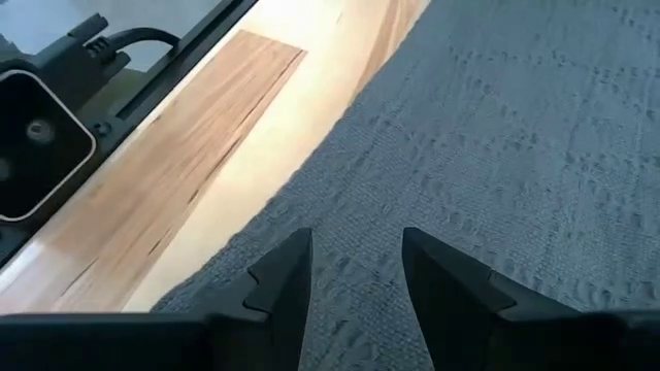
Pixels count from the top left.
distance from camera to the surface at column 201, row 150? Report lengths in inches. Number only. 6.2
Find the depth of the cloth at column 495, row 155. Report lengths in inches. Number only. 6.5
Is the surface at column 25, row 180 further away from the camera than the surface at column 522, row 75? No
distance from camera to the surface at column 162, row 28? Report lengths in inches. Number only. 7.9
What's the depth to the surface at column 454, row 33? Report lengths in inches. Number only. 8.3
